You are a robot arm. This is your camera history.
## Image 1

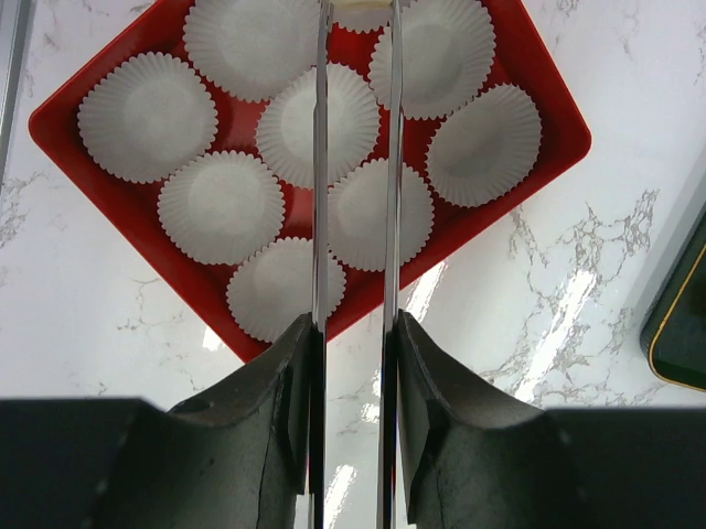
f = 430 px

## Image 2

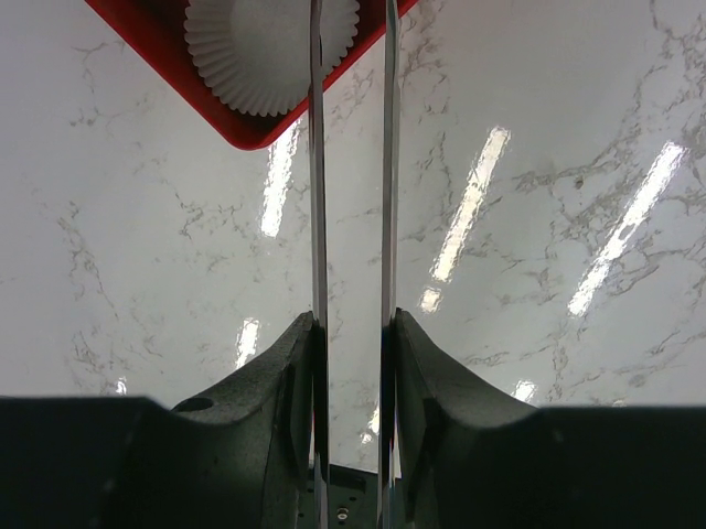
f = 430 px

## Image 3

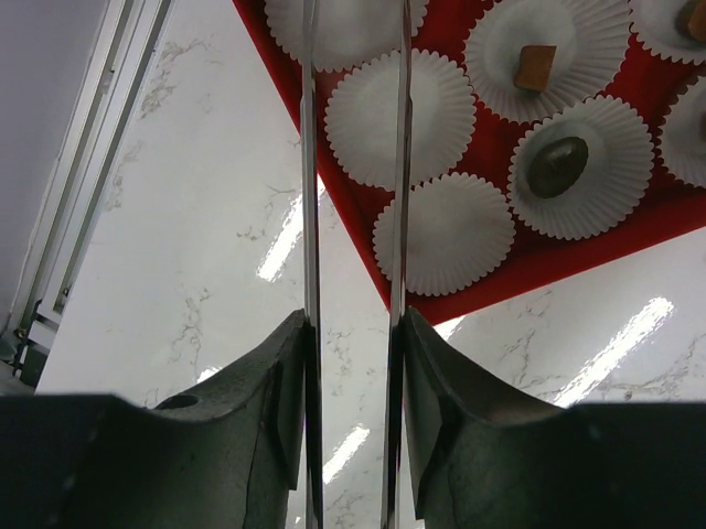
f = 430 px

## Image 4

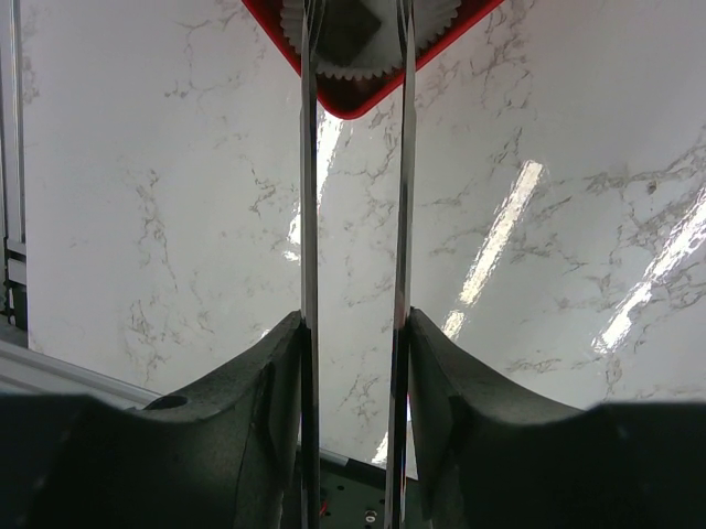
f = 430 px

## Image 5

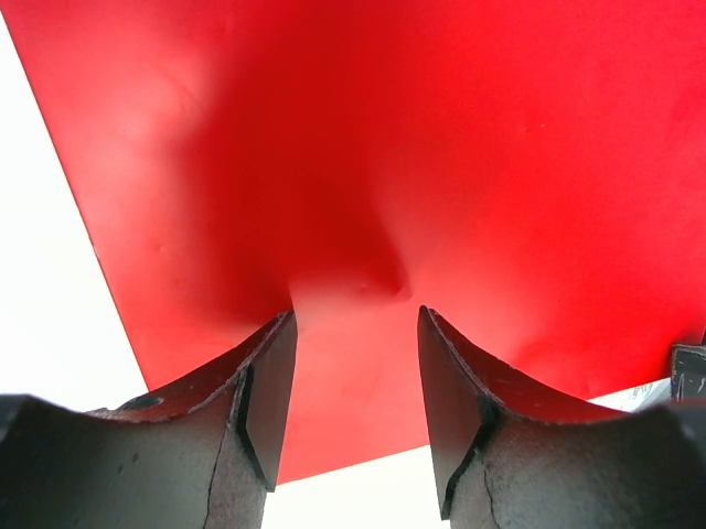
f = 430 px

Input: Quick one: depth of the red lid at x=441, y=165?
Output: Somewhere near 147 mm.
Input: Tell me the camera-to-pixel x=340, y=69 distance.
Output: 128 mm from the camera.
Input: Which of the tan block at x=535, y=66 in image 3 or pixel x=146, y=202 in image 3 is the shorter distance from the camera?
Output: It looks like the tan block at x=535, y=66 in image 3 is nearer.
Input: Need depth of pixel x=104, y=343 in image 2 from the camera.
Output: Around 325 mm.
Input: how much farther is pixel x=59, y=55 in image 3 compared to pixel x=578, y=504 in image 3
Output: Roughly 226 mm farther from the camera.
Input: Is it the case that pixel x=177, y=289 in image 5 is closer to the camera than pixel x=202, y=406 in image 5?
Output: No.
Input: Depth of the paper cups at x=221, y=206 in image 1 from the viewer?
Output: It's roughly 272 mm from the lens.
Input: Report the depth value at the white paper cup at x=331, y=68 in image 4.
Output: Around 178 mm.
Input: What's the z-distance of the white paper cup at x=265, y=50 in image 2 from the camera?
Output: Roughly 218 mm.
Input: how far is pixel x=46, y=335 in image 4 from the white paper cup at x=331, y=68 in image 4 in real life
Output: Straight line: 338 mm.
